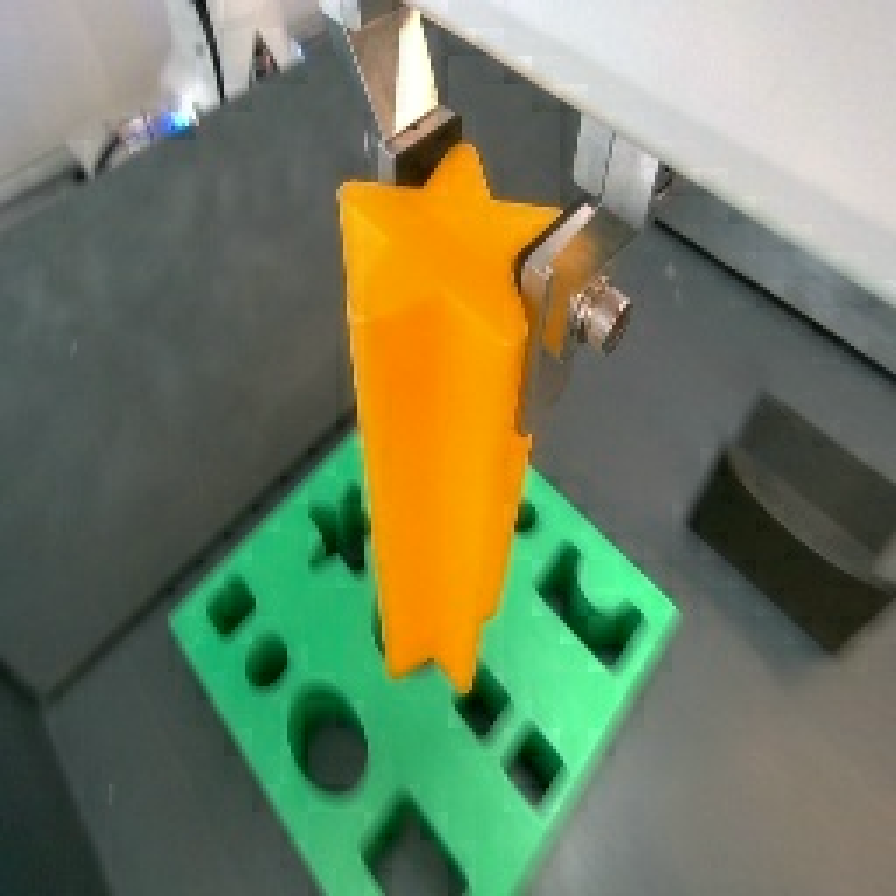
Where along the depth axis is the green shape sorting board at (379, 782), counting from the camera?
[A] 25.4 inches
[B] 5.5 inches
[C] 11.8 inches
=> C
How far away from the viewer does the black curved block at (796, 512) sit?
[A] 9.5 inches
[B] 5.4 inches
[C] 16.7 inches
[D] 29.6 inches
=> C
